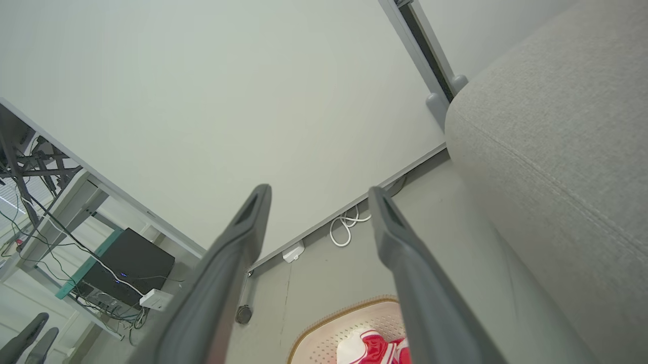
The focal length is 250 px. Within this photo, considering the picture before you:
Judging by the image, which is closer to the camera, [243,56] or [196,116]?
[243,56]

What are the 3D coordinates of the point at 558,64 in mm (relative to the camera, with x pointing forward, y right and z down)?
(274, 278, -137)

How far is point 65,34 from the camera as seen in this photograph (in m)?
0.578

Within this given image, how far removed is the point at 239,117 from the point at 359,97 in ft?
1.120

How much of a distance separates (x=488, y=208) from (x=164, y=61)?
787 mm

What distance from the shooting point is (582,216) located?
189 millimetres

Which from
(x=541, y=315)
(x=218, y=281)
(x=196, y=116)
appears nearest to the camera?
(x=218, y=281)

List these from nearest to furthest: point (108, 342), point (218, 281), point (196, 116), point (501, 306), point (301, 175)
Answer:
point (218, 281), point (501, 306), point (196, 116), point (301, 175), point (108, 342)

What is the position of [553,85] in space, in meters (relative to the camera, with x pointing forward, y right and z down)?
(0.262, 0.257, -0.106)

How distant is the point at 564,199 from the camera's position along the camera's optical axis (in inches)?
8.08

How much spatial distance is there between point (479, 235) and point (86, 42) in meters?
1.081

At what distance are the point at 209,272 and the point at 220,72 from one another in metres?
0.692

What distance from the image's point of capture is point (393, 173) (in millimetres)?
815

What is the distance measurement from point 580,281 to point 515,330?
12.23 inches

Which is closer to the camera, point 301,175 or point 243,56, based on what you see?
point 243,56

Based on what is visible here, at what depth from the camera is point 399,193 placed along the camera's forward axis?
0.863 meters

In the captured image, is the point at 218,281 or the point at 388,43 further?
the point at 388,43

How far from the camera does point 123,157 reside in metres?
0.759

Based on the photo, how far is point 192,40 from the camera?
1.967ft

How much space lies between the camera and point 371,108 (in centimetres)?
70.4

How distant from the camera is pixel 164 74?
2.093 ft

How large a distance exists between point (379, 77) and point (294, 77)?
0.225m

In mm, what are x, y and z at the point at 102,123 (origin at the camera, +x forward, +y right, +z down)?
(700, -638, -168)
